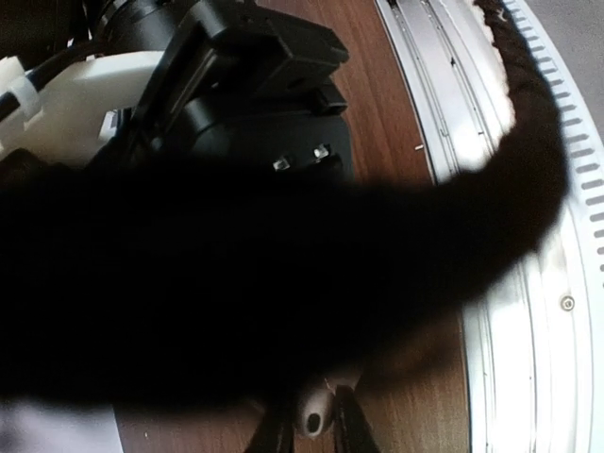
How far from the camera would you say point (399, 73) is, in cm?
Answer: Point (399, 73) sits about 24.4 cm away.
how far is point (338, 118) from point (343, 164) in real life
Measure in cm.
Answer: ~1.8 cm
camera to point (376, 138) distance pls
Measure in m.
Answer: 0.252 m or so.
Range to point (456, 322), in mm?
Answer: Depth: 200 mm.
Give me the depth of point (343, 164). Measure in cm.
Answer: Looks like 10.9 cm.
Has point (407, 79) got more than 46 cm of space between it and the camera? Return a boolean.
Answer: False
